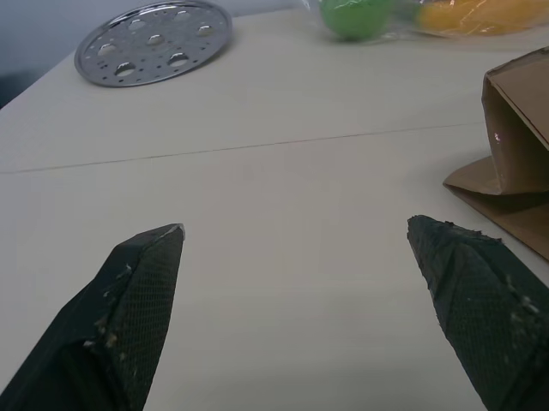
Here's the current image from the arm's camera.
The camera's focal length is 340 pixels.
- What is the distance between the camera and the surface at column 58, row 85, in centimeters? No need to be exact. Tell me briefly.
- Close to 46 cm.
- Is the surface at column 218, row 174 nearer to the camera than the surface at column 254, row 207, or the other way round? Answer in a sentence.
- It looks like the surface at column 254, row 207 is nearer.
- Distance of the surface at column 214, row 179 from the lens, in centimeters? No need to be exact. Tell me briefly.
- Looks like 26 cm.
- So which is further, the surface at column 136, row 86 or the surface at column 419, row 201? Answer in a sentence.
- The surface at column 136, row 86 is further.
